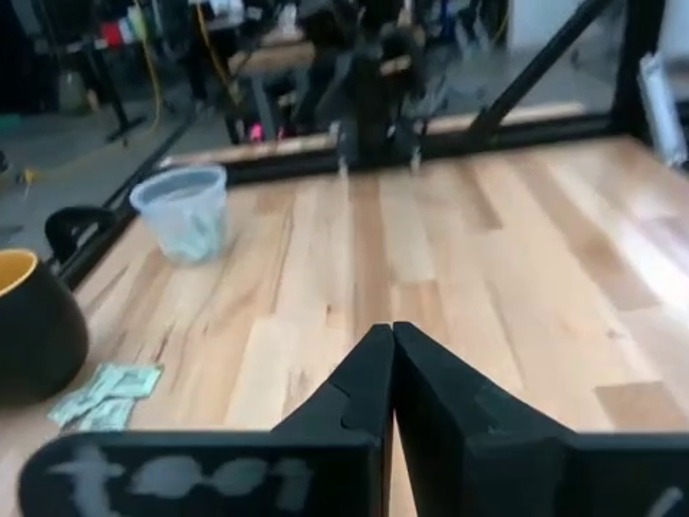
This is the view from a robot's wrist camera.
Query: Ranking point [458, 443] and point [643, 312] by distance from the camera, which comes out farther?
Result: point [643, 312]
Query: What's the depth to point [56, 128]?
Result: 426.6 cm
Query: distance point [477, 296] and point [643, 312]
Result: 13.6 cm
Query: Could you estimate how far point [36, 134] is from the camera?
Result: 421.1 cm
Query: Give me the depth of point [477, 296].
Result: 42.6 cm
Query: Would you say point [322, 171] lies more than 30 cm from where the camera is? Answer yes or no.
Result: yes
